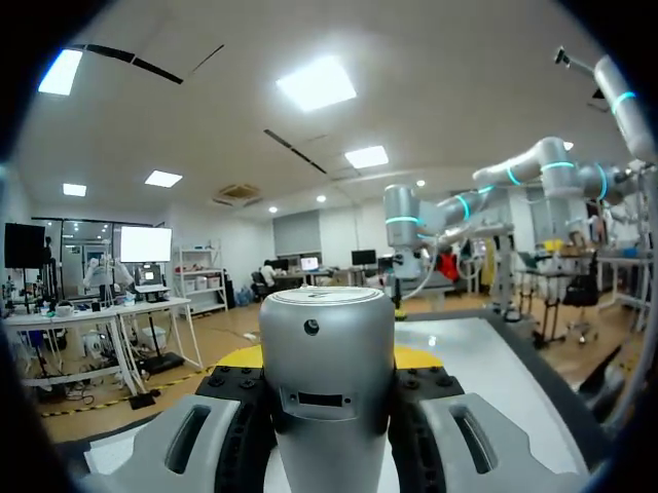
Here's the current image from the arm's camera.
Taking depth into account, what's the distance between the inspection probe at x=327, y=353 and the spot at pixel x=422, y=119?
~297 cm

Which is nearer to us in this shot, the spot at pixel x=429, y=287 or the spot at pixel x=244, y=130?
the spot at pixel x=429, y=287

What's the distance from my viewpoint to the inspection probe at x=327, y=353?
It's about 6 cm away.

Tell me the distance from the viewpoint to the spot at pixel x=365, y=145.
The camera is 291 cm from the spot at pixel x=365, y=145.

